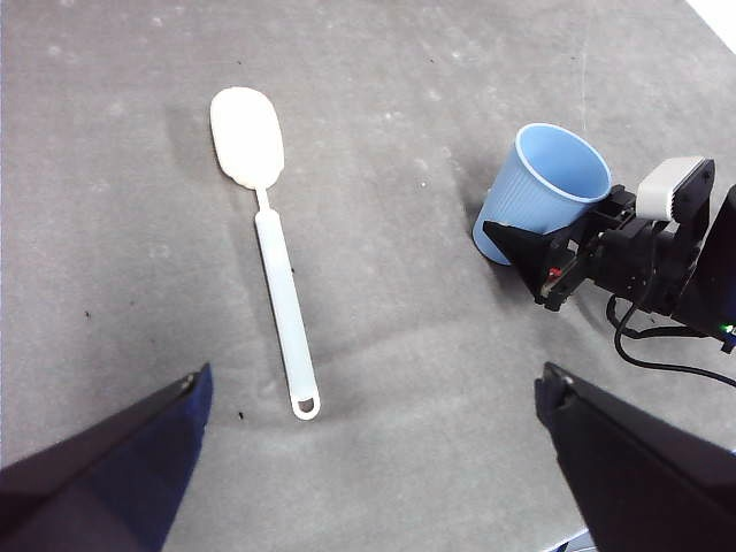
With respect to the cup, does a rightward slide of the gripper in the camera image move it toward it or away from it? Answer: toward it
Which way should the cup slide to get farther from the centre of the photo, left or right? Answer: right
